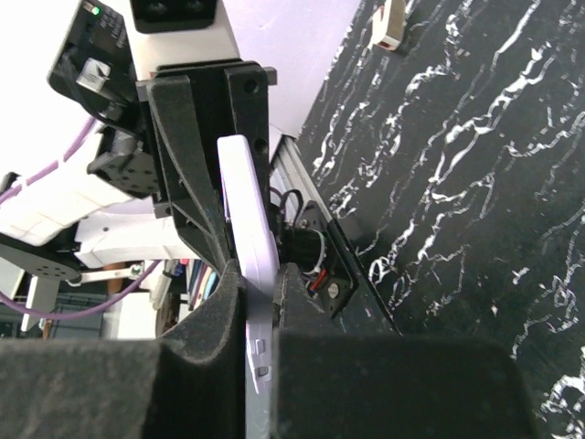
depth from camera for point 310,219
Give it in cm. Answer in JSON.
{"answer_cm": 63.1}
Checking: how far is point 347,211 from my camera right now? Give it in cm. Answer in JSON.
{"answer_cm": 54.5}
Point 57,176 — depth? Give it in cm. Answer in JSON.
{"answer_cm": 38.4}
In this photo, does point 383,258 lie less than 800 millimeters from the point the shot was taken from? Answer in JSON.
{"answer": true}
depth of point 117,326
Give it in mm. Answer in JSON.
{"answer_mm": 2423}
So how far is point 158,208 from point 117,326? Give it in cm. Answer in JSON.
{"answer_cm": 247.4}
